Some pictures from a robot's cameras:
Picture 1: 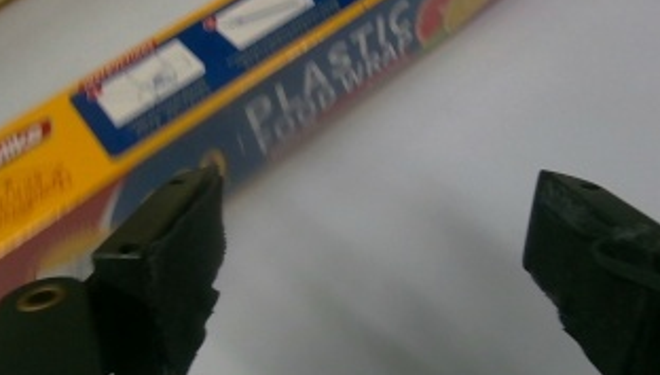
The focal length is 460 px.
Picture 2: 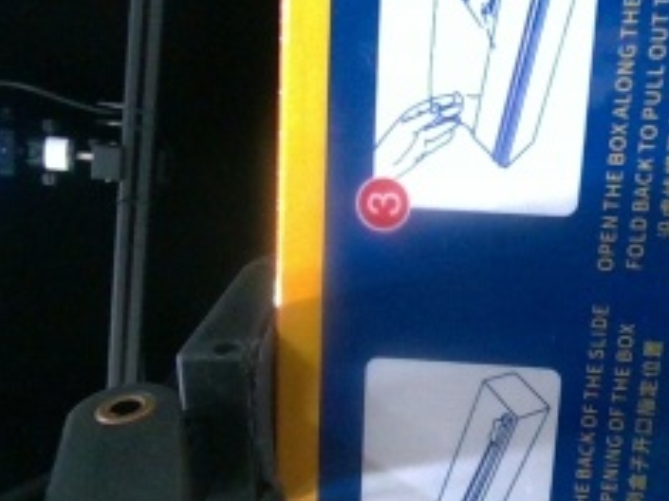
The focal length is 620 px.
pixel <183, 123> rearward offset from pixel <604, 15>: 84.0 centimeters
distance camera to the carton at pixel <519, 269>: 7.6 centimeters
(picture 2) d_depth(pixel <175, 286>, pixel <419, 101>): 87.8 centimeters
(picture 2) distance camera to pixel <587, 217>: 7.4 centimeters
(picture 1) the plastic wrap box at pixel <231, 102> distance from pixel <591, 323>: 12.6 centimeters
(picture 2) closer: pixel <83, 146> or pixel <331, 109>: Pixel <331, 109>
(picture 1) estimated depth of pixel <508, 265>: 17.1 centimeters
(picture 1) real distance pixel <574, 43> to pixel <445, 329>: 16.1 centimeters
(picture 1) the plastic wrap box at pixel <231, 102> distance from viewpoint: 16.1 centimeters
